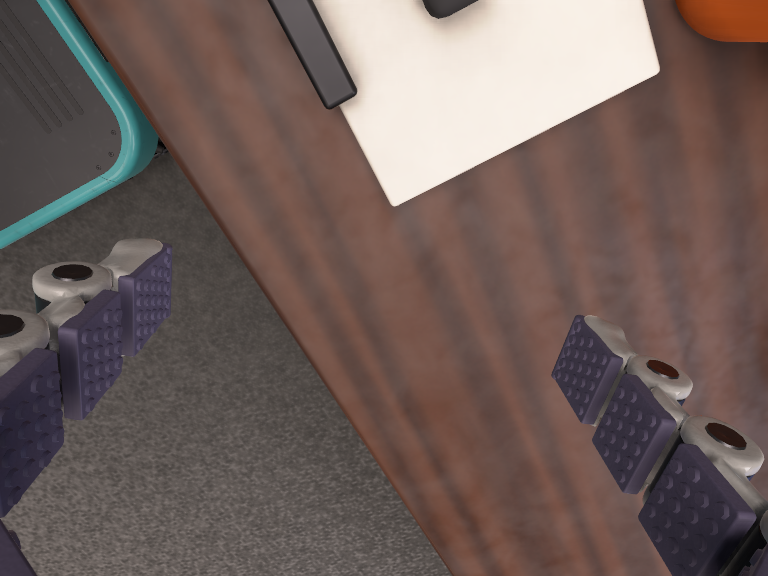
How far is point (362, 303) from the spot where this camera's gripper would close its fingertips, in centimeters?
28.0

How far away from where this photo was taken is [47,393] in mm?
89

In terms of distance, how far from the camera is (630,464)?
0.116m

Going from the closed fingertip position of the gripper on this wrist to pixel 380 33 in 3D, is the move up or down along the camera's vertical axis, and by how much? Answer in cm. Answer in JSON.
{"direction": "up", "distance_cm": 17.6}

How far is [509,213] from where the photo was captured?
399mm

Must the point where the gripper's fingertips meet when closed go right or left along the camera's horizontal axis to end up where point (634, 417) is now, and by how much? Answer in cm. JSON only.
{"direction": "right", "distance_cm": 6.0}

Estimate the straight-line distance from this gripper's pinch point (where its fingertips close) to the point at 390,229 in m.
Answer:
0.258

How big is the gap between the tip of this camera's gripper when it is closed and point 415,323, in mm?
291

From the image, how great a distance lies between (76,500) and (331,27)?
65.62 inches

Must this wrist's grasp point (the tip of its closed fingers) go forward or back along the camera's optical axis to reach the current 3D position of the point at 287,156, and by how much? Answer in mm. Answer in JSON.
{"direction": "forward", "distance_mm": 225}

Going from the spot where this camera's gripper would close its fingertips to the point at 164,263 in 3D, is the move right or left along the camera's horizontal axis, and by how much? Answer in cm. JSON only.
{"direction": "left", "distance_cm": 5.6}

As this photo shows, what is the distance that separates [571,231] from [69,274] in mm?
371

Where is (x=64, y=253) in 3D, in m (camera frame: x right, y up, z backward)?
(-0.741, 0.080, -1.177)

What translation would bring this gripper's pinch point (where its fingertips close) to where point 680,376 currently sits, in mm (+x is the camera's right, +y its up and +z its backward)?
(76, -15, 24)

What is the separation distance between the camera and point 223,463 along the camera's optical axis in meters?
1.461

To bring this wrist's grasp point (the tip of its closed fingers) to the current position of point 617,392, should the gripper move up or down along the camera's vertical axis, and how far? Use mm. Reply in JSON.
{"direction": "down", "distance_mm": 18}

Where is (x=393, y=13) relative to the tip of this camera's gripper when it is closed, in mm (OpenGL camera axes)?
(9, 186, -181)

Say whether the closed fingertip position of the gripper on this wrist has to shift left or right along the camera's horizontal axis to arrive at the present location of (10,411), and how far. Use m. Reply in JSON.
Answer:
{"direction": "left", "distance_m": 0.055}

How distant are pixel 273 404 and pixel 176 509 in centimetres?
50.4

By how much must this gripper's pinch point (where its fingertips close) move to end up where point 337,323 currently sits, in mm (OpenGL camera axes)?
(-37, -23, -286)
